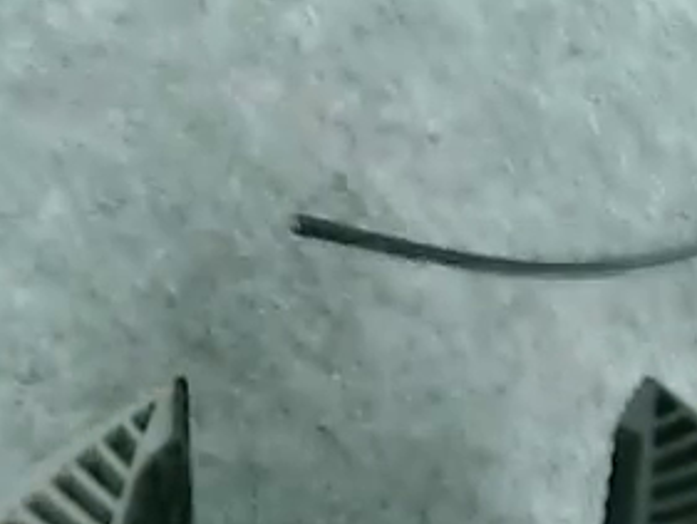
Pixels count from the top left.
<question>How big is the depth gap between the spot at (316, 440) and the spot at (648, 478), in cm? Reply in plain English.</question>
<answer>9.3 cm farther.</answer>
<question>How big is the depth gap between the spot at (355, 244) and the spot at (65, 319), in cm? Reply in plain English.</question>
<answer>3.3 cm farther.</answer>
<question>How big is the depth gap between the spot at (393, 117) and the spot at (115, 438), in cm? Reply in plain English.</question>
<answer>11.8 cm farther.</answer>
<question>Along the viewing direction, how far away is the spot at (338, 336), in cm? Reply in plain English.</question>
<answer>Roughly 20.6 cm.</answer>
